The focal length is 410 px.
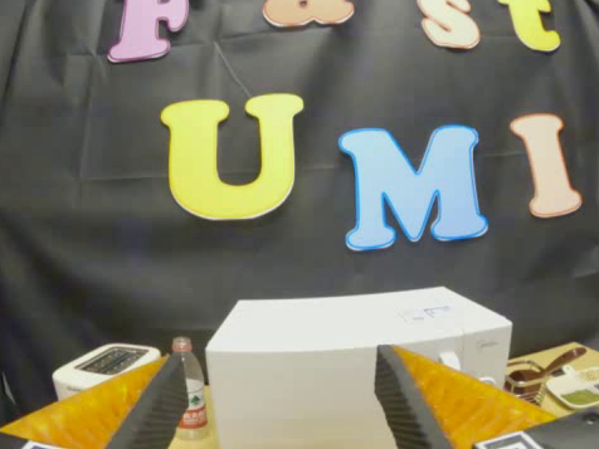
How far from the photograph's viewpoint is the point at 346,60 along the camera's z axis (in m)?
0.96

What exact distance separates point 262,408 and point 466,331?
12.02 inches

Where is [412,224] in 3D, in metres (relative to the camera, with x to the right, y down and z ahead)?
(0.269, 0.005, 0.934)

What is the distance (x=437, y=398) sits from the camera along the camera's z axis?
0.339ft

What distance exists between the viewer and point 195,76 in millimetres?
951

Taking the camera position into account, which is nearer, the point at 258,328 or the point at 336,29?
the point at 258,328

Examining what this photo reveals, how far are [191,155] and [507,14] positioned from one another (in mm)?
1079

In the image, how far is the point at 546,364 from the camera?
0.79 meters

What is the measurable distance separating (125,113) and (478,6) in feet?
3.64

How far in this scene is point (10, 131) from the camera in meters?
0.86

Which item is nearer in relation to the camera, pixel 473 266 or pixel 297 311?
pixel 297 311

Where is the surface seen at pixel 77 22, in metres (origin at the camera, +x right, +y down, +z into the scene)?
(-0.674, -0.680, 0.935)

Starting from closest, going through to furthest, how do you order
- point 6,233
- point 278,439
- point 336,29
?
1. point 278,439
2. point 6,233
3. point 336,29

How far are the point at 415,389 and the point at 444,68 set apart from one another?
1.06 m

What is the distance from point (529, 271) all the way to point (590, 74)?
0.76 m

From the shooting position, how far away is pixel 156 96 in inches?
36.88

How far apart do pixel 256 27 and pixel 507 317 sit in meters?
1.10

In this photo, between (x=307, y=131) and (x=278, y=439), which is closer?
(x=278, y=439)

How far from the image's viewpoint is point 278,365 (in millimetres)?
511

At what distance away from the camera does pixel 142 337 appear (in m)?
0.88

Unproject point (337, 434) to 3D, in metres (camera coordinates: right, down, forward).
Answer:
(0.062, 0.359, 0.526)

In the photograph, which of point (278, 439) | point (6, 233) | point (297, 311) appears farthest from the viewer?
point (6, 233)

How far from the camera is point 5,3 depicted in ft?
2.63
